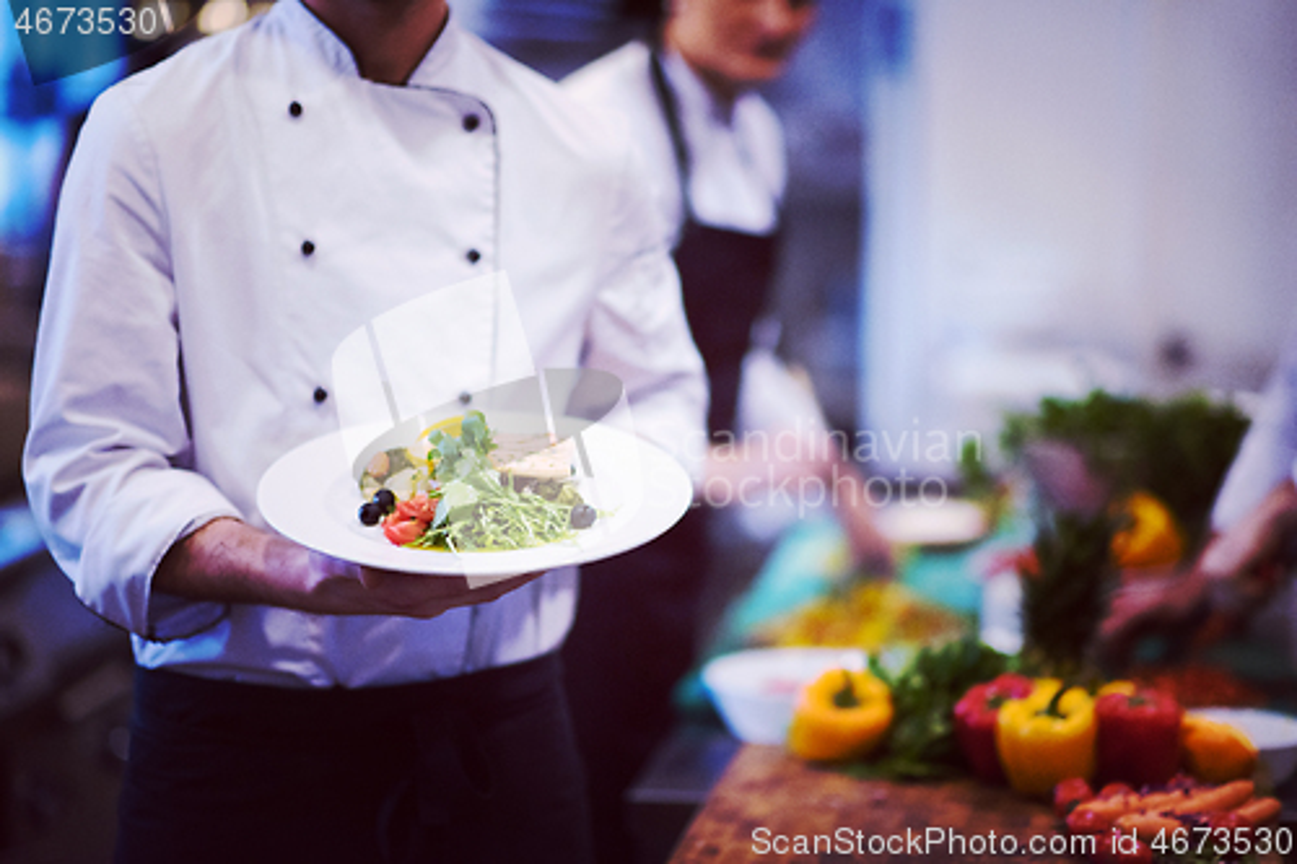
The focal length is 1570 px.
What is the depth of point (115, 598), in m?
1.10
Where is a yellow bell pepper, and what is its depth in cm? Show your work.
Location: (1046, 738)
Opposite edges: (1023, 792), (1070, 688)
Apparent size = √((1070 - 1023)² + (792 - 688)²) = 114 px
True size ≈ 9.2 cm
Distance from the camera = focal length × true size / apparent size = 1570 × 9.2 / 114 = 126.7 cm
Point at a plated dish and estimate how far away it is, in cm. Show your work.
Location: (475, 496)
Opposite edges: (258, 502), (688, 491)
Apparent size = √((688 - 258)² + (502 - 491)²) = 430 px
True size ≈ 28.6 cm
Distance from the camera = focal length × true size / apparent size = 1570 × 28.6 / 430 = 104.4 cm
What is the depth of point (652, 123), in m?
1.58
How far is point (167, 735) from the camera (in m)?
1.18
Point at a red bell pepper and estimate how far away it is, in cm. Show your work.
Location: (984, 722)
Opposite edges: (974, 771), (999, 675)
Apparent size = √((999 - 974)² + (771 - 675)²) = 99 px
True size ≈ 8.3 cm
Distance from the camera = focal length × true size / apparent size = 1570 × 8.3 / 99 = 131.6 cm
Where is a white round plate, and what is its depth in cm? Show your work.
Location: (610, 489)
Opposite edges: (263, 515), (688, 504)
Apparent size = √((688 - 263)² + (515 - 504)²) = 425 px
True size ≈ 28.4 cm
Distance from the camera = focal length × true size / apparent size = 1570 × 28.4 / 425 = 104.9 cm
